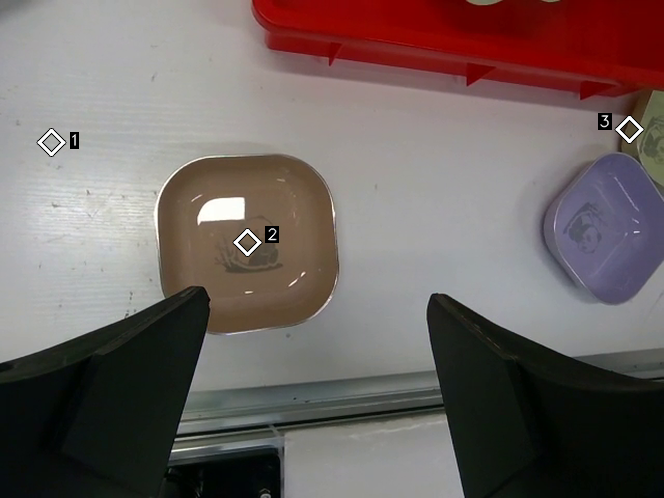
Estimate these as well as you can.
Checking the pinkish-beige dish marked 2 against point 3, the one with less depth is the pinkish-beige dish marked 2.
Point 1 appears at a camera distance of 13 in.
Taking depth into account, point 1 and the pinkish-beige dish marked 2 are 7 in apart.
